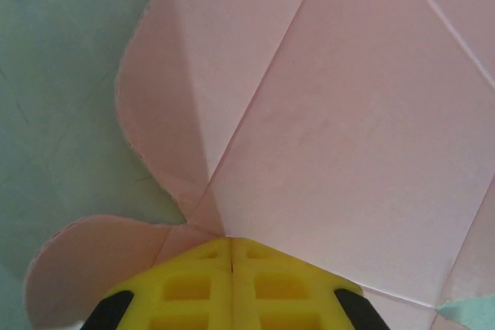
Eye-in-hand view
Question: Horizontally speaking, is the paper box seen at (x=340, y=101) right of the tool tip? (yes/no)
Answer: Yes

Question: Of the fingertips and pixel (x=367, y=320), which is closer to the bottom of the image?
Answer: Pixel (x=367, y=320).

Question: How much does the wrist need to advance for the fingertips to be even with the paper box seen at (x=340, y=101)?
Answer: Approx. 3.1 centimetres.

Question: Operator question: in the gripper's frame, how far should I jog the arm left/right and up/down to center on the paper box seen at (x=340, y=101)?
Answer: Right by 3.6 centimetres, up by 3.6 centimetres.

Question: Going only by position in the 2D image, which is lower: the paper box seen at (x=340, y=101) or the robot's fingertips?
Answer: The robot's fingertips.

